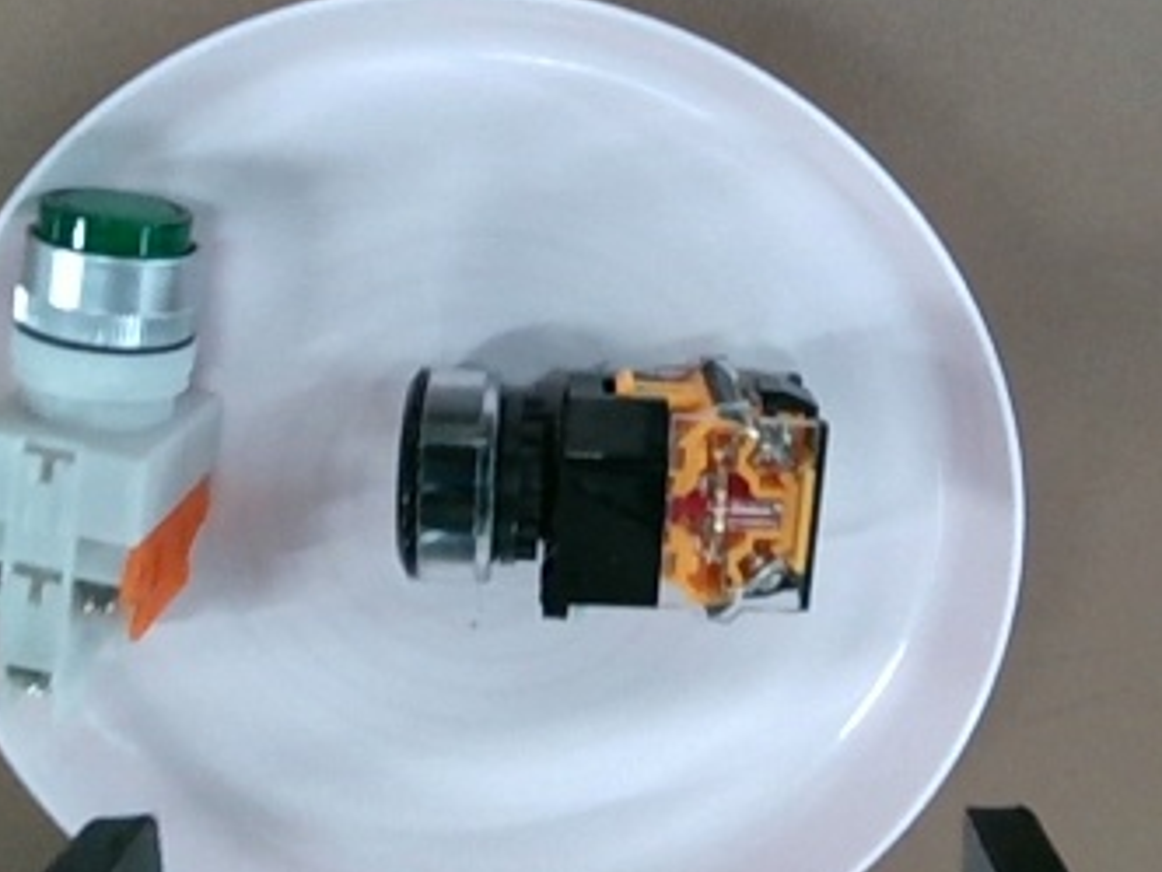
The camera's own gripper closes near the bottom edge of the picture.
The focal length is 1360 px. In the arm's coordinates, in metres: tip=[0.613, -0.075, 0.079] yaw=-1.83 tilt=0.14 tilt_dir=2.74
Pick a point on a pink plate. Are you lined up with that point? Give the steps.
Pink plate: pixel (575, 166)
Where the gripper would land: (588, 621)
Error right in the image ≈ -0.003 m
Error up in the image ≈ 0.071 m
Image right, in the arm's axes = (cos(yaw), sin(yaw)) = (cos(-1.83), sin(-1.83)) = (-0.256, -0.967)
Image up, in the arm's axes = (-sin(yaw), cos(yaw)) = (0.967, -0.256)
Move = error right × image right + error up × image up = -0.003 × (-0.256, -0.967) + 0.071 × (0.967, -0.256) = (0.069, -0.015) m
Goal = tip + move = (0.613, -0.075) + (0.069, -0.015) = (0.682, -0.090) m
Distance to move = √(0.069² + (-0.015)²) = 0.071 m
Lined up (within 0.02 m)? 0.071 ≥ 0.02, so no
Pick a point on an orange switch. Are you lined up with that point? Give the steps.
Orange switch: pixel (614, 492)
Where the gripper would land: (588, 621)
Error right in the image ≈ 0.004 m
Error up in the image ≈ 0.022 m
Image right, in the arm's axes = (cos(yaw), sin(yaw)) = (cos(-1.83), sin(-1.83)) = (-0.256, -0.967)
Image up, in the arm's axes = (-sin(yaw), cos(yaw)) = (0.967, -0.256)
Move = error right × image right + error up × image up = 0.004 × (-0.256, -0.967) + 0.022 × (0.967, -0.256) = (0.020, -0.009) m
Goal = tip + move = (0.613, -0.075) + (0.020, -0.009) = (0.633, -0.084) m
Distance to move = √(0.020² + (-0.009)²) = 0.022 m
Lined up (within 0.02 m)? 0.022 ≥ 0.02, so no
